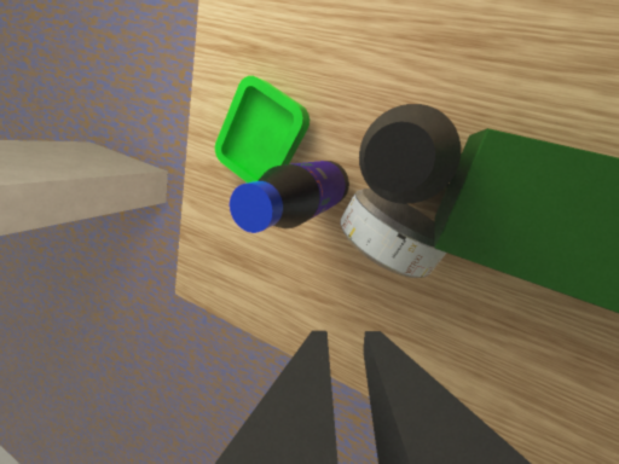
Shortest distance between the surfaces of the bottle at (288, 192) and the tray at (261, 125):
23 mm
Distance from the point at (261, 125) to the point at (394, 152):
206 mm
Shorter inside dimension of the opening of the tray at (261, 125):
61 mm
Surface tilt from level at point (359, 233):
29°
